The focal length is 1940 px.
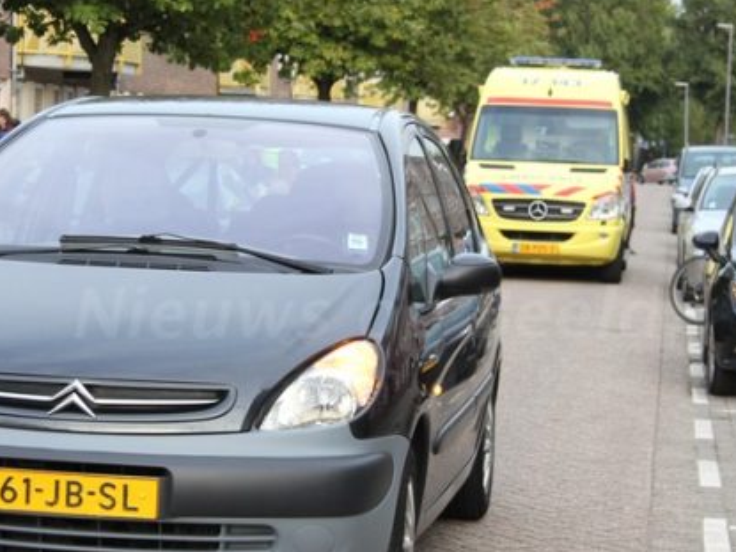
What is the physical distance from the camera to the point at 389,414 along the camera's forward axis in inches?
219

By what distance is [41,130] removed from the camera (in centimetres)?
683

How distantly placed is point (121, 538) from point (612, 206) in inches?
720

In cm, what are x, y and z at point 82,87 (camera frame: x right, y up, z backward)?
(-763, 502, -5186)

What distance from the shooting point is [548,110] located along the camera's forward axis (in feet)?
80.3

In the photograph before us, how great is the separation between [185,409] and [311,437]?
36 centimetres

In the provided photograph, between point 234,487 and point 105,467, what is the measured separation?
36 cm

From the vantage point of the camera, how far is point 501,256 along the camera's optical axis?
77.5 feet

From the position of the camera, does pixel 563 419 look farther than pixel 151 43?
No

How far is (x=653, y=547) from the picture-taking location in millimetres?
7816

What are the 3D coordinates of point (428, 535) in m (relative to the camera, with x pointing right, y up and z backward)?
(0.24, -1.05, -7.81)

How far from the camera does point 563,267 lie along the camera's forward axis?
2581 cm

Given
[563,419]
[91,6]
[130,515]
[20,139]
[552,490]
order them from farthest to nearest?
1. [91,6]
2. [563,419]
3. [552,490]
4. [20,139]
5. [130,515]

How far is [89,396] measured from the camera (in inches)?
211

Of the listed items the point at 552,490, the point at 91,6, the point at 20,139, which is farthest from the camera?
the point at 91,6

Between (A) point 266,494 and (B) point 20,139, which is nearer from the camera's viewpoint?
(A) point 266,494

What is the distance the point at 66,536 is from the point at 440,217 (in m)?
2.47

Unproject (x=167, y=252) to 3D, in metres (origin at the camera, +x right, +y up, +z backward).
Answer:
(-0.63, 0.07, -6.06)

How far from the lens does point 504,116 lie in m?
24.5

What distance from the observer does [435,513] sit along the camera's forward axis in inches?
260

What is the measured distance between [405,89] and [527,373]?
2598 centimetres

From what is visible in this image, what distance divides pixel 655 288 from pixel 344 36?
47.4 ft

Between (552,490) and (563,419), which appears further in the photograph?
(563,419)
